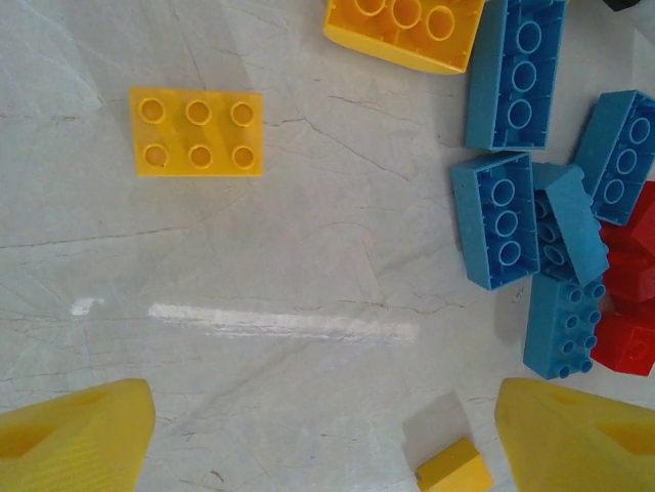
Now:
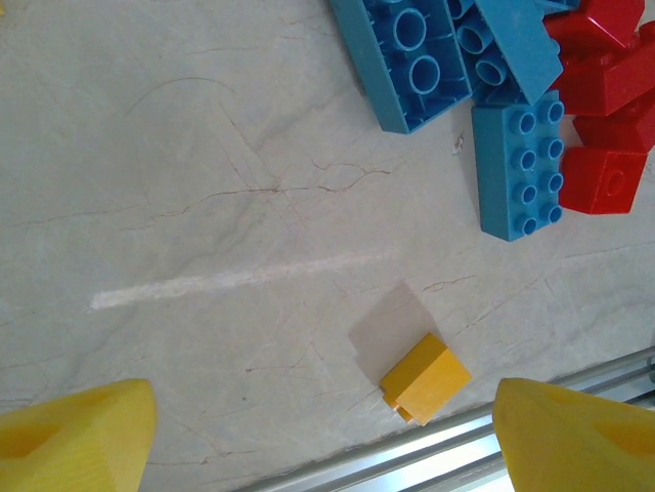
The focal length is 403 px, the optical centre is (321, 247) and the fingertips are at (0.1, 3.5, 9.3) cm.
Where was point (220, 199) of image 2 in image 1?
[343, 304]
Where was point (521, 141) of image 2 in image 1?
[569, 307]
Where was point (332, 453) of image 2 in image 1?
out of view
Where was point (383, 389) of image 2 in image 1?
[418, 476]
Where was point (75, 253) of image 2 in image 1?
[238, 323]
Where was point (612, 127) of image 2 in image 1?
[641, 310]
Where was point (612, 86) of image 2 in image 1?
[645, 282]
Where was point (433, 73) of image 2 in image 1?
[515, 253]
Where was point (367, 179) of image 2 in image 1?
[447, 309]
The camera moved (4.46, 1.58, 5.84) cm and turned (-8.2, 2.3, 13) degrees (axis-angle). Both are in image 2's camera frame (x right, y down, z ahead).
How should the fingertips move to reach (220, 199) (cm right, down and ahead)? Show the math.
Match in image 1: (343, 304)
Lens distortion: small
With the camera's turn undone = (343, 304) rotated by (8.2, -2.3, -13) degrees = (332, 242)
Parallax in x = 332 - 220 = 112 px
Pixels from centre = 332 - 321 = 11 px
Depth = (focal length * move right - pixels from centre * move ahead) / parallax = (403 * 4.46 - 11 * 5.84) / 112 = (1797.38 - 64.24) / 112 = 1733.14 / 112 = 15.5 cm
Right of the camera = (x - centre x) * depth / focal length = (220 - 321) * 15.5 / 403 = -3.9 cm
Down from the camera = (y - centre y) * depth / focal length = (199 - 247) * 15.5 / 403 = -1.8 cm
Offset = (right, down, depth) - fingertips = (-3.9, -1.8, 15.5) - (0.1, 3.5, 9.3) = (-4.0, -5.3, 6.2) cm
If I closed now, would that point be between the fingertips? no
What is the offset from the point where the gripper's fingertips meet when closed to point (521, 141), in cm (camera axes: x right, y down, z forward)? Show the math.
Match in image 1: (569, 307)
Lens distortion: small
With the camera's turn undone = (569, 307) rotated by (8.2, -2.3, -13) degrees = (548, 195)
Parallax in y = 195 - 141 = 54 px
Pixels from centre = 195 - 247 = -52 px
Depth = (focal length * move down - pixels from centre * move ahead) / parallax = (403 * 1.58 - (-52) * 5.84) / 54 = (636.74 - (-303.68)) / 54 = 940.42 / 54 = 17.4 cm
Right of the camera = (x - centre x) * depth / focal length = (521 - 321) * 17.4 / 403 = 8.6 cm
Down from the camera = (y - centre y) * depth / focal length = (141 - 247) * 17.4 / 403 = -4.6 cm
Offset = (right, down, depth) - fingertips = (8.6, -4.6, 17.4) - (0.1, 3.5, 9.3) = (8.5, -8.1, 8.1) cm
If I closed now, would that point be between the fingertips? no
